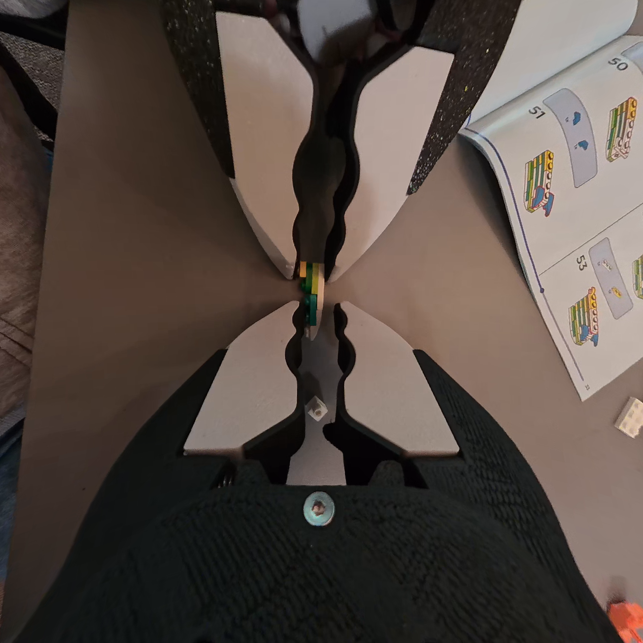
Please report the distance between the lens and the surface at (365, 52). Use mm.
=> 89 millimeters
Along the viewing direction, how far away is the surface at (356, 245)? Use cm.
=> 12.0 centimeters
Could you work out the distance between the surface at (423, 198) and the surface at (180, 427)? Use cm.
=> 16.1 centimeters
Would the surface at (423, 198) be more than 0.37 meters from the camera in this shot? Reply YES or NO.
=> NO
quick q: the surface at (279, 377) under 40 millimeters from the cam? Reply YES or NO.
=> NO
